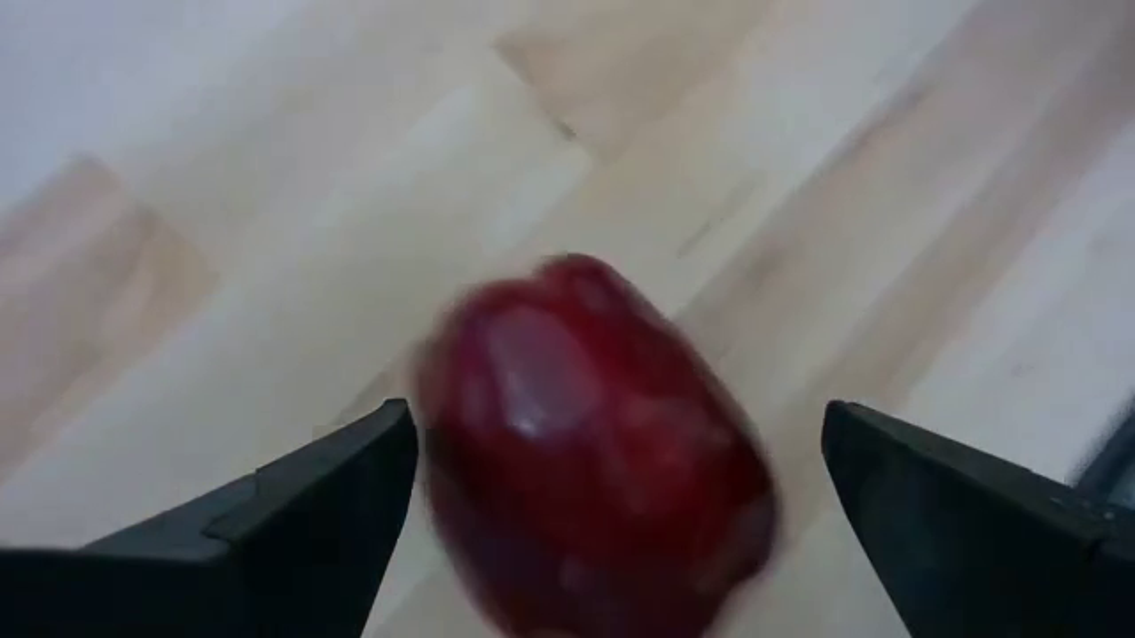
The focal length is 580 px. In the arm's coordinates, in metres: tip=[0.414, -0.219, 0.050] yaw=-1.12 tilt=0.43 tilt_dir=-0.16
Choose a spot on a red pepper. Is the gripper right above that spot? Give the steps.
Red pepper: pixel (600, 481)
Spot straight below the gripper: (561, 394)
Gap right in the image ≈ -0.007 m, after correcting for the viewing angle (in raw pixels, the point is right of the landing spot)
Gap up in the image ≈ -0.009 m
Image right, in the arm's axes = (cos(yaw), sin(yaw)) = (cos(-1.12), sin(-1.12)) = (0.436, -0.900)
Image up, in the arm's axes = (-sin(yaw), cos(yaw)) = (0.900, 0.436)
Move = gap right × image right + gap up × image up = -0.007 × (0.436, -0.900) + (-0.009) × (0.900, 0.436) = (-0.011, 0.002) m
New position = tip + move = (0.414, -0.219) + (-0.011, 0.002) = (0.403, -0.217) m
Length of the move = √((-0.011)² + 0.002²) = 0.011 m
Lined up (within 0.02 m)? 0.011 < 0.02, so yes
